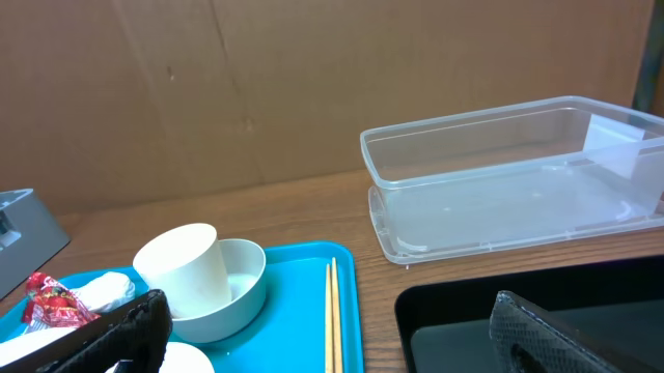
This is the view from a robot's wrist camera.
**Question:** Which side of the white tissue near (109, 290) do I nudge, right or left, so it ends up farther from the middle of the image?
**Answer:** right

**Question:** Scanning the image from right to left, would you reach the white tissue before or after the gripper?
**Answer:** after

